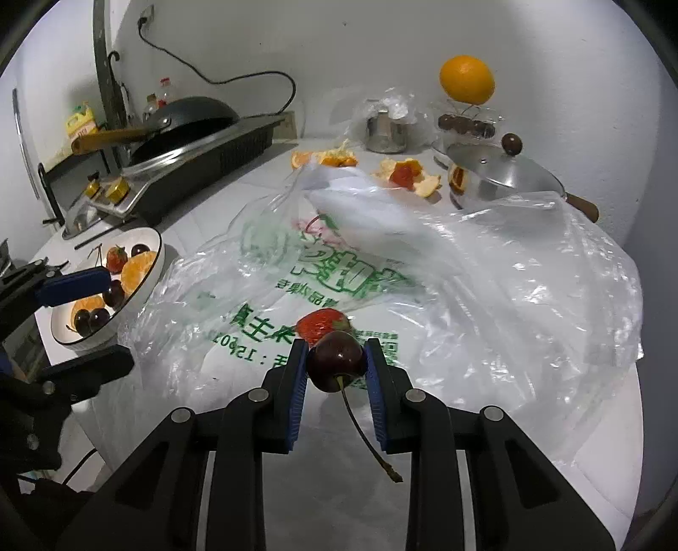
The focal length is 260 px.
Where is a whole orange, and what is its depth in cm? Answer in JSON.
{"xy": [466, 81], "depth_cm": 27.9}
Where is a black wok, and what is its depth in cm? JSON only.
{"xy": [191, 123], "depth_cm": 41.4}
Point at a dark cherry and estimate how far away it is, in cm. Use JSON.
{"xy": [337, 367], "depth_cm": 10.4}
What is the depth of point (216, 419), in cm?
6.9
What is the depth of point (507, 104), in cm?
37.0
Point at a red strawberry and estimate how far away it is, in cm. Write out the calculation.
Location: (323, 324)
Edges: (298, 335), (345, 316)
Apparent size = sqrt((345 - 298)**2 + (335 - 316)**2) = 51 px
Real size ~ 3.3 cm
Distance from the camera = focal length * real size / apparent size = 260 * 3.3 / 51 = 16.8 cm
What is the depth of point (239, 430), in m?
0.061
